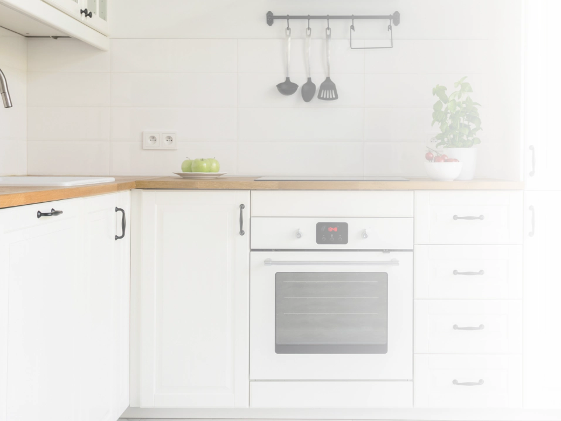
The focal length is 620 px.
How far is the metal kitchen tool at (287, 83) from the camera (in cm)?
263.7
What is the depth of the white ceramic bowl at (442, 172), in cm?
221.7
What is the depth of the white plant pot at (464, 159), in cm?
236.3
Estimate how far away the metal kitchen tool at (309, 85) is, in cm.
263.7
